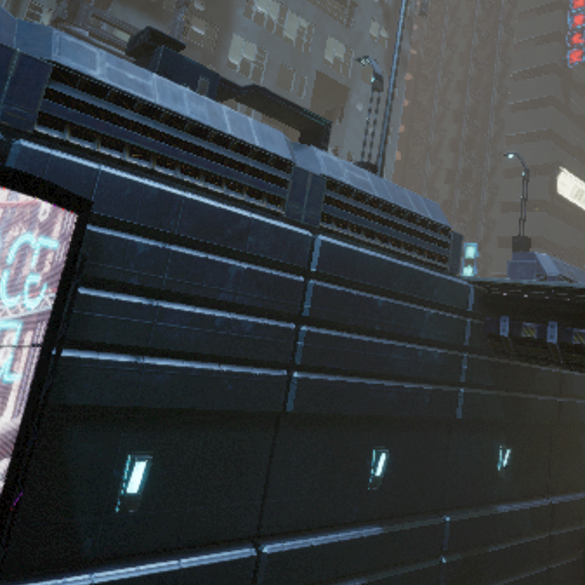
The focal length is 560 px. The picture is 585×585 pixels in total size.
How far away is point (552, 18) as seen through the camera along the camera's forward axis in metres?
43.5

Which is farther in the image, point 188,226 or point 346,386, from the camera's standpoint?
point 346,386

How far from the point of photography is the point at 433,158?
51.3m

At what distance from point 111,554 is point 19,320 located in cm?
408

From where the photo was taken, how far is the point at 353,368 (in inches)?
497

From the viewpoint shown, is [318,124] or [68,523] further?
[318,124]

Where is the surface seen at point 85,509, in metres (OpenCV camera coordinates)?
(-3.11, 3.17, 9.36)

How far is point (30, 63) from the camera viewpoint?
8111 millimetres

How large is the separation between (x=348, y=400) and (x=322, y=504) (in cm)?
215

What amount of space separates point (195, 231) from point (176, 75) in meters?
4.65

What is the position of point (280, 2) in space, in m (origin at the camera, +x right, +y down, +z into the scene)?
(-0.67, -15.65, 27.76)

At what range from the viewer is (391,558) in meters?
13.9

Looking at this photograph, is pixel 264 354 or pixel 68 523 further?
pixel 264 354

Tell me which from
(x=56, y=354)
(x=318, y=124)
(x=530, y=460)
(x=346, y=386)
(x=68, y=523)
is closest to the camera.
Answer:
(x=56, y=354)

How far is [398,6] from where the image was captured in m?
33.8

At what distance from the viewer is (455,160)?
49.3 metres

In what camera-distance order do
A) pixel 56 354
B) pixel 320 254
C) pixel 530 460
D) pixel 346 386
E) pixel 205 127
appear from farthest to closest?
1. pixel 530 460
2. pixel 346 386
3. pixel 320 254
4. pixel 205 127
5. pixel 56 354

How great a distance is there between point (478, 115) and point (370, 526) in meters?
43.2

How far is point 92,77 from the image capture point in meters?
8.80

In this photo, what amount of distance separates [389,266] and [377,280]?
534 mm

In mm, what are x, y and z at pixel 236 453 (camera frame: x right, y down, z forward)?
(-997, 2871, 11090)

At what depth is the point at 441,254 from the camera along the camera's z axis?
1508 centimetres

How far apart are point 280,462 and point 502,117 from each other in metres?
43.3
